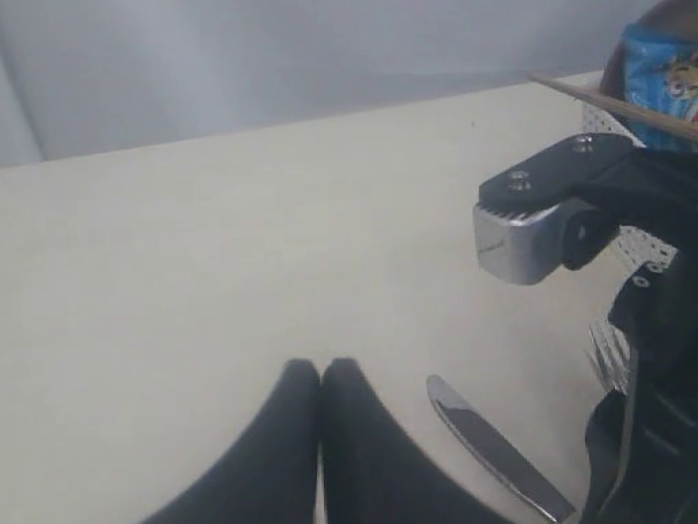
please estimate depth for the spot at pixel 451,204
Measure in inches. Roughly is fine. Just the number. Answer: 20
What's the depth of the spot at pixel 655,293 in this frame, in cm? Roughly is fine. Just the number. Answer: 21
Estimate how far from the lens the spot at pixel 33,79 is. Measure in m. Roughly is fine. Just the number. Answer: 0.73
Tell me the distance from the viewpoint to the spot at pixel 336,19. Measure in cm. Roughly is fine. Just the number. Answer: 74
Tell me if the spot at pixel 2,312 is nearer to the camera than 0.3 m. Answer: No.
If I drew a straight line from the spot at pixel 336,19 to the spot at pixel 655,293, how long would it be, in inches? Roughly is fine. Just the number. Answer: 24
